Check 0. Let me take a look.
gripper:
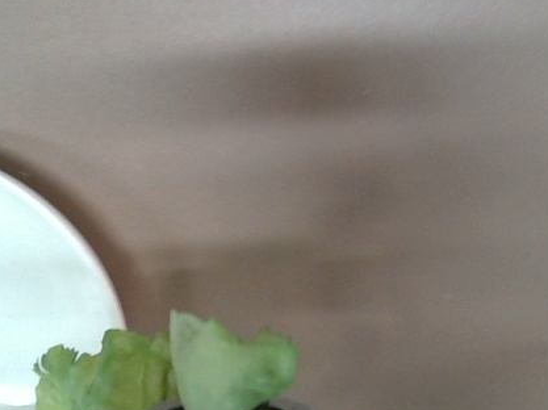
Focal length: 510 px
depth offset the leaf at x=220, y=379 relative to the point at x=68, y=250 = -0.114 m
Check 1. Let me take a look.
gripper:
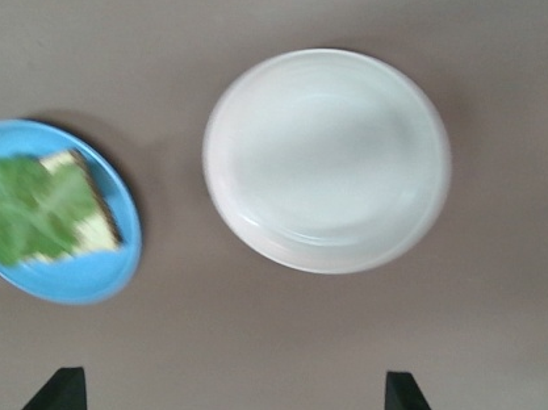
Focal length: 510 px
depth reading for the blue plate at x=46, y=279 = 0.532 m
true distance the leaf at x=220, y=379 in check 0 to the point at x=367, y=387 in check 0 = 0.158 m
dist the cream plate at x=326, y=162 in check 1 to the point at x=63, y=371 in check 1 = 0.319 m
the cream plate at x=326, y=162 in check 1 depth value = 0.433 m
